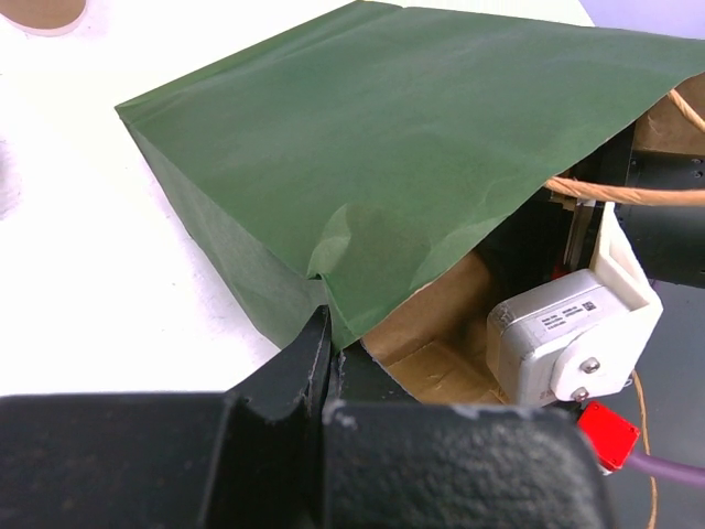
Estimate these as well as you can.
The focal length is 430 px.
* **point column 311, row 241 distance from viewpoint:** 13 centimeters.
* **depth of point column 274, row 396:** 8 centimeters.
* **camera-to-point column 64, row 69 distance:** 34 centimeters.
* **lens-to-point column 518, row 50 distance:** 18 centimeters.
